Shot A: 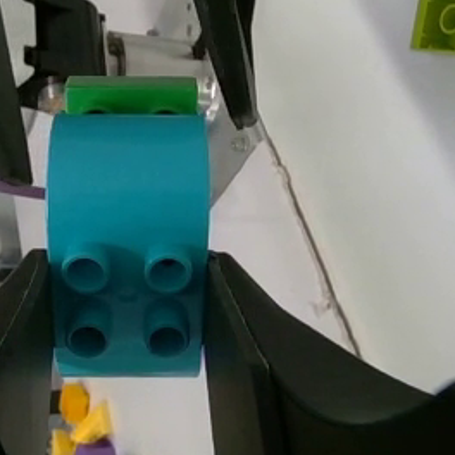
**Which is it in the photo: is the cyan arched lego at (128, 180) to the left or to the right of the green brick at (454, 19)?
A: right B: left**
B

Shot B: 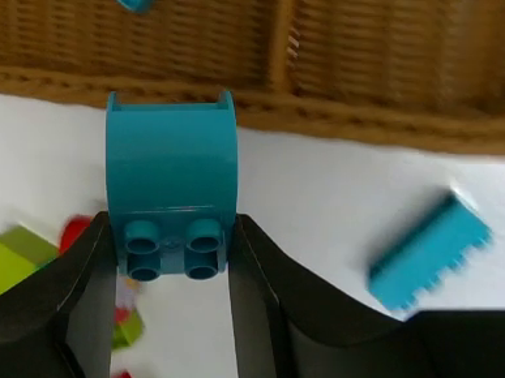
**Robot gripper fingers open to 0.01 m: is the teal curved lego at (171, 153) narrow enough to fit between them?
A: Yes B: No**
B

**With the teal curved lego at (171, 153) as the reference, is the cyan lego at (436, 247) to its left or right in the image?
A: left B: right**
B

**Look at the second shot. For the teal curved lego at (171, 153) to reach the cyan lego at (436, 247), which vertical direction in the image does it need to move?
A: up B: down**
B

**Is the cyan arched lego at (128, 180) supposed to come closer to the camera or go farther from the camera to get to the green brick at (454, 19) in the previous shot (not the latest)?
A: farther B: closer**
A

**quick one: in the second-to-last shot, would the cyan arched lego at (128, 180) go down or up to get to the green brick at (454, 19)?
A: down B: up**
B

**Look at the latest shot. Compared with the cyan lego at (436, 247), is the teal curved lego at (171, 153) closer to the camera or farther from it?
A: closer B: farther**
A

